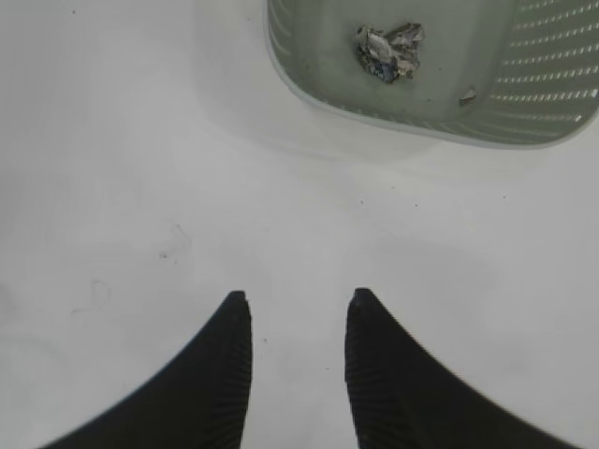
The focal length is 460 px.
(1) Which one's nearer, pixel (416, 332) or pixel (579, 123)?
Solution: Pixel (579, 123)
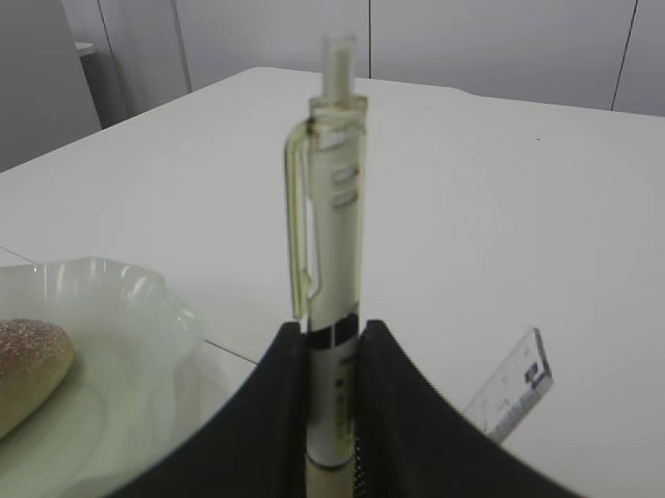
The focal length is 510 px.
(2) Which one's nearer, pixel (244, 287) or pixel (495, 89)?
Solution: Pixel (244, 287)
